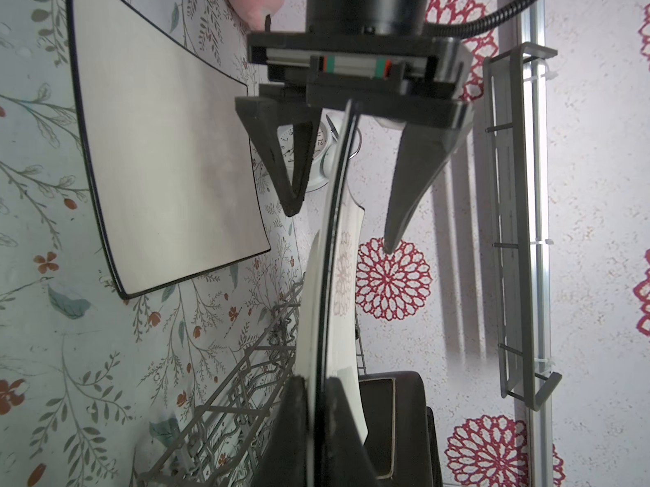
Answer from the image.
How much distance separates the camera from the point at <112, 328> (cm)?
Its depth is about 20.0 cm.

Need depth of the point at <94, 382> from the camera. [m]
0.186 m.

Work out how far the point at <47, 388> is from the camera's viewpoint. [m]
The camera is 0.162 m from the point at <47, 388>.

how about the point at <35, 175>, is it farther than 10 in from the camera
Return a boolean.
False

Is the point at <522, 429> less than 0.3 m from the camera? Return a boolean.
False

